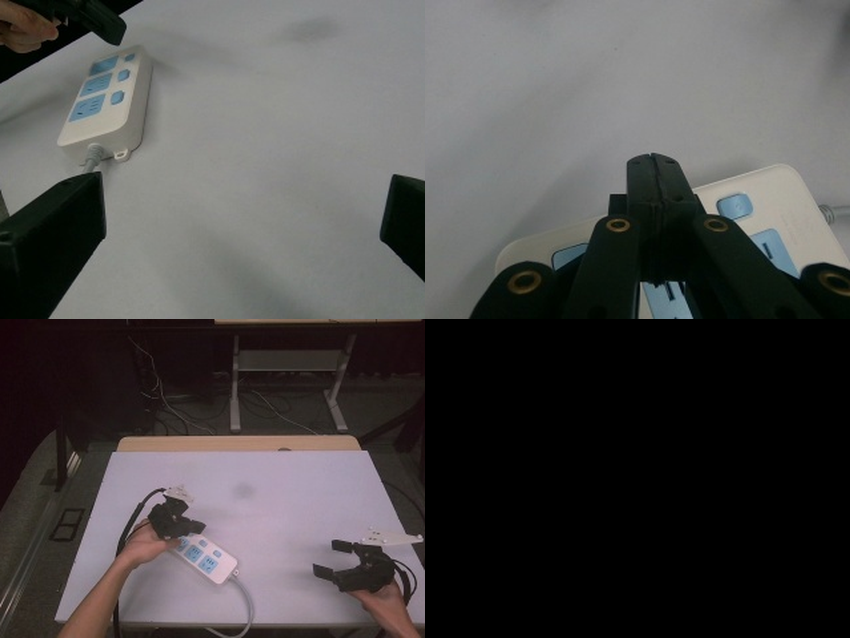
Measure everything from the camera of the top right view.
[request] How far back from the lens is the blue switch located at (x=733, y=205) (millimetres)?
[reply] Close to 153 mm.
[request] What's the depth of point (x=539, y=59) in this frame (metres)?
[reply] 0.197 m, roughly.
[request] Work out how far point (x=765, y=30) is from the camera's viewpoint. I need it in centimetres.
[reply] 26.3 cm, roughly.
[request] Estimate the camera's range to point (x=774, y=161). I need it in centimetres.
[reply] 20.8 cm, roughly.
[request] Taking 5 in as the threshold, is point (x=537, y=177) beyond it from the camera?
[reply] yes
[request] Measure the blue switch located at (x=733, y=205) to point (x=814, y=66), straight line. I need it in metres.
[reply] About 0.183 m.
